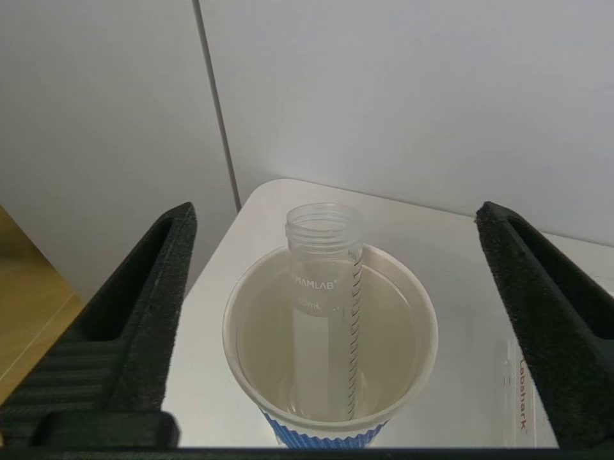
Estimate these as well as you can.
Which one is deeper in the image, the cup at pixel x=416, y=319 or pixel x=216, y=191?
pixel x=216, y=191
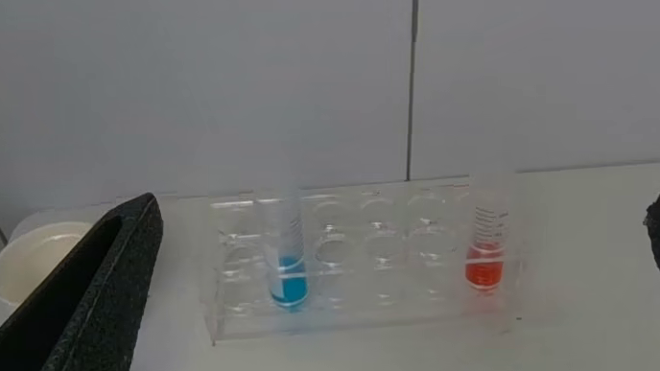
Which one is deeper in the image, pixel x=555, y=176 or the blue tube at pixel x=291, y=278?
pixel x=555, y=176
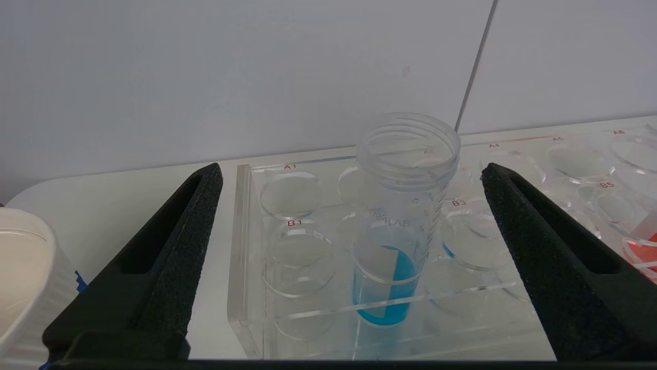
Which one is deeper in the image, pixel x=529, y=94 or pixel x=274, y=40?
pixel x=529, y=94
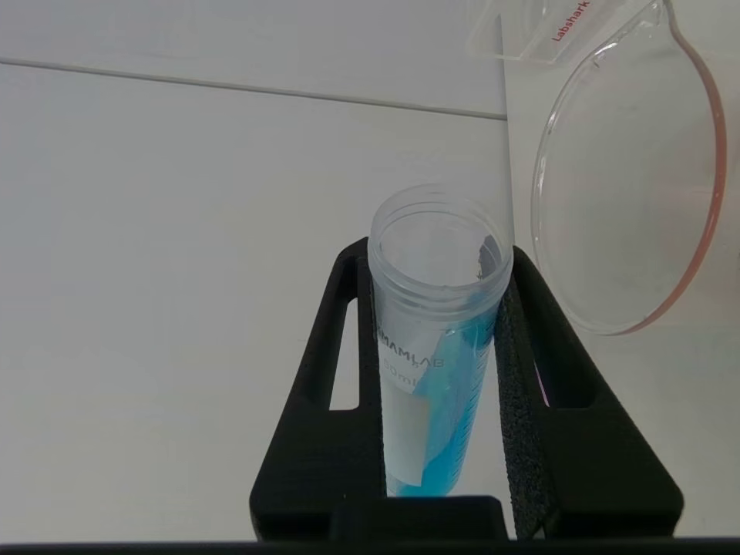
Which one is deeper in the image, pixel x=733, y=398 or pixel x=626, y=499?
pixel x=733, y=398
